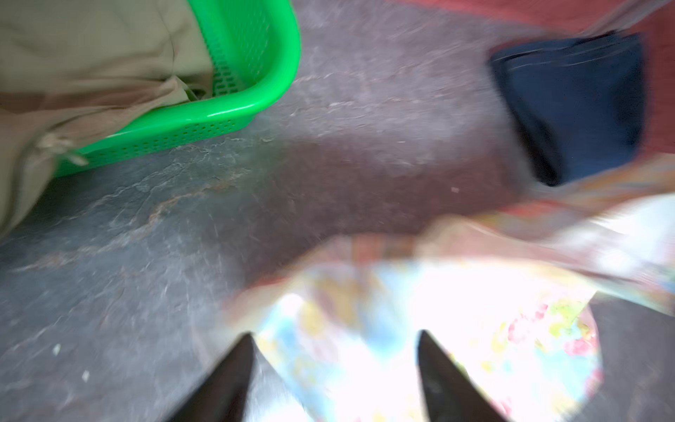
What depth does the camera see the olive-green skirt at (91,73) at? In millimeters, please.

212

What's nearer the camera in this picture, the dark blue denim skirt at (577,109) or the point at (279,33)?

point at (279,33)

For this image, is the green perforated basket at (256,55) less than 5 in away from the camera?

No.

